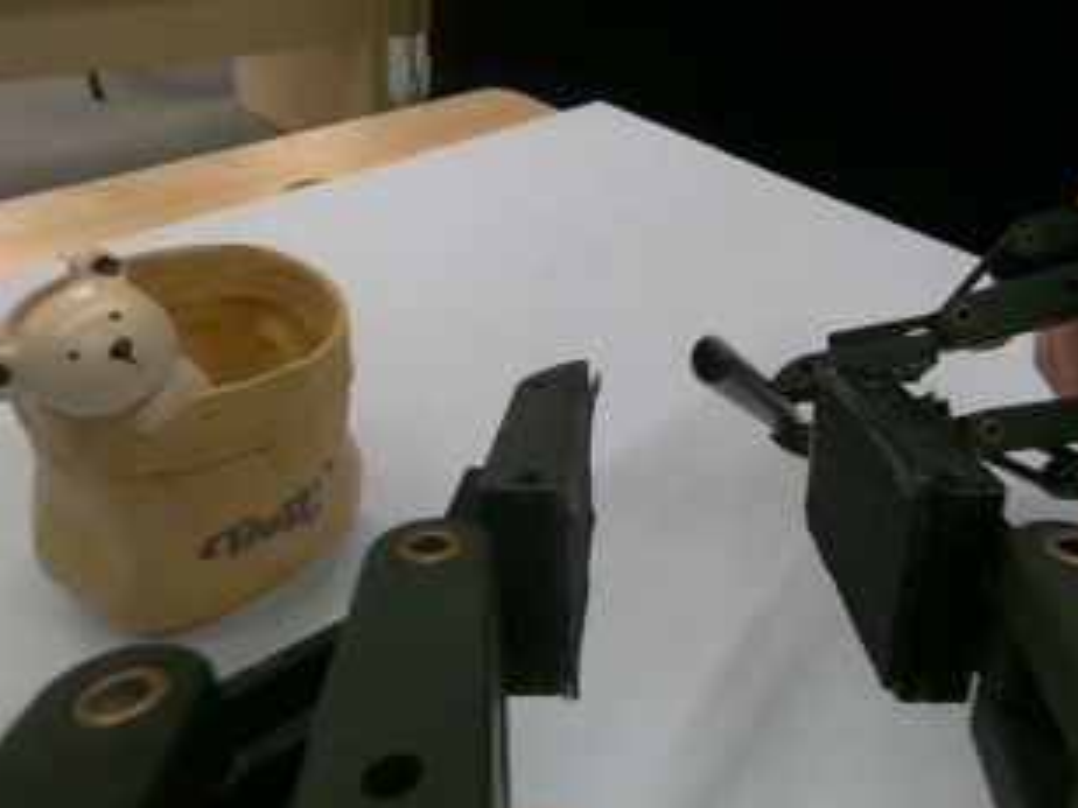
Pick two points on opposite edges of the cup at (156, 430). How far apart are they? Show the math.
Real size: about 8.1 cm
Opposite edges: (32, 482), (349, 352)
Size in the image = sqrt((349 - 32)^2 + (482 - 352)^2) = 343 px
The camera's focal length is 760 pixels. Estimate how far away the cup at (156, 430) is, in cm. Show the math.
Distance from the camera = focal length * real size / size in the image = 760 * 8.1 / 343 = 17.9 cm
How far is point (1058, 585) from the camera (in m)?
0.065
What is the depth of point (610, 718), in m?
0.210
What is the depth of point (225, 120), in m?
2.023
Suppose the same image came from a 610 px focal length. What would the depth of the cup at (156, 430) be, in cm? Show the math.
Distance from the camera = focal length * real size / size in the image = 610 * 8.1 / 343 = 14.4 cm
